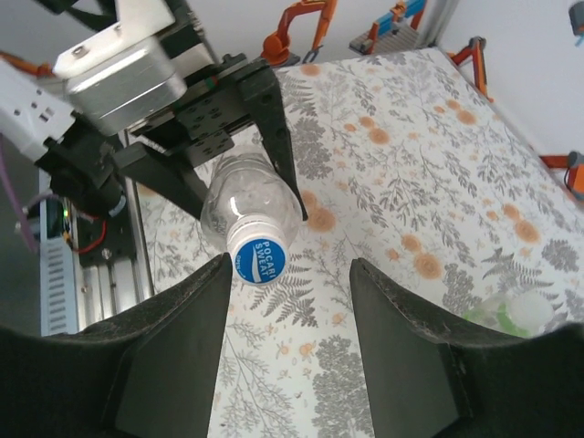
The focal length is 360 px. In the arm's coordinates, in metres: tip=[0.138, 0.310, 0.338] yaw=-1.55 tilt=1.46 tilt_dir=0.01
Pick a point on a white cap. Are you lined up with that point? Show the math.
White cap: at (256, 237)
Going straight down, the gripper lands at: (268, 389)
Gap right in the picture ≈ -0.015 m
Gap up in the picture ≈ 0.019 m
Picture right, in the arm's axes = (cos(yaw), sin(yaw)) = (cos(-1.55), sin(-1.55)) = (0.021, -1.000)
Picture up, in the arm's axes = (-sin(yaw), cos(yaw)) = (1.000, 0.021)
Move = gap right * picture right + gap up * picture up = -0.015 * (0.021, -1.000) + 0.019 * (1.000, 0.021) = (0.019, 0.015) m
Target = tip + move = (0.138, 0.310) + (0.019, 0.015) = (0.157, 0.325) m
Length of the move = sqrt(0.019^2 + 0.015^2) = 0.024 m
Lined up (within 0.02 m)? 0.024 >= 0.02, so no
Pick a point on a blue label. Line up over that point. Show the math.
Blue label: at (260, 260)
Going straight down, the gripper lands at: (268, 389)
Gap right in the picture ≈ -0.012 m
Gap up in the picture ≈ 0.012 m
Picture right, in the arm's axes = (cos(yaw), sin(yaw)) = (cos(-1.55), sin(-1.55)) = (0.021, -1.000)
Picture up, in the arm's axes = (-sin(yaw), cos(yaw)) = (1.000, 0.021)
Move = gap right * picture right + gap up * picture up = -0.012 * (0.021, -1.000) + 0.012 * (1.000, 0.021) = (0.012, 0.012) m
Target = tip + move = (0.138, 0.310) + (0.012, 0.012) = (0.150, 0.322) m
Length of the move = sqrt(0.012^2 + 0.012^2) = 0.017 m
Lined up before moving (within 0.02 m)? 0.017 < 0.02, so yes
